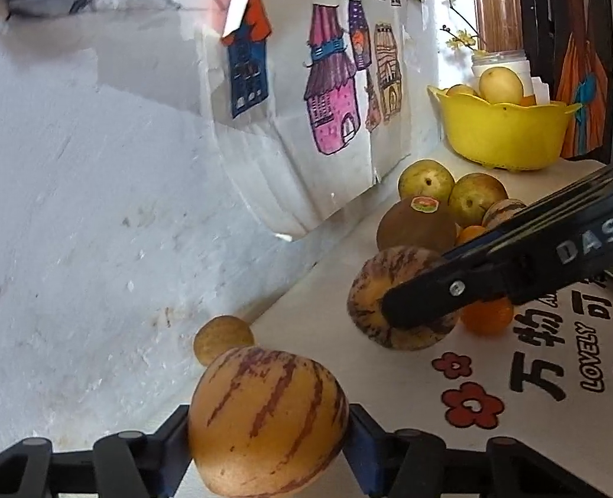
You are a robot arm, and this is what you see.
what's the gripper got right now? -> a yellowish fruit with purple stripes
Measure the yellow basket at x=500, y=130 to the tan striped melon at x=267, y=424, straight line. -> The direct distance between the yellow basket at x=500, y=130 and the tan striped melon at x=267, y=424 works out to 50.4cm.
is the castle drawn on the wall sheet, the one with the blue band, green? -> no, it's pink and purple
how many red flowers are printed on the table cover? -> There are two red flowers visible.
